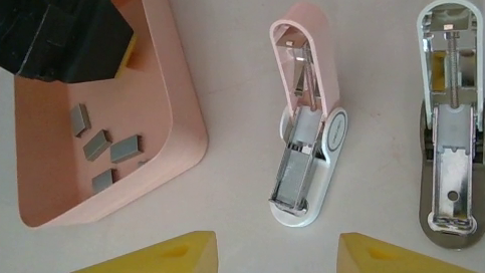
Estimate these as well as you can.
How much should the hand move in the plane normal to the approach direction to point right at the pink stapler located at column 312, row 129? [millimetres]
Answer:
Right 18 millimeters, then down 26 millimeters
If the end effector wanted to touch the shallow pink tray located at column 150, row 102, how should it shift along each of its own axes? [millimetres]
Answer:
Left 91 millimeters, then down 50 millimeters, then forward 186 millimeters
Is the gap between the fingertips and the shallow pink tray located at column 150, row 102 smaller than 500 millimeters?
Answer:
Yes
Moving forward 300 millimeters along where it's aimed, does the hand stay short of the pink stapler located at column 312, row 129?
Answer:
No
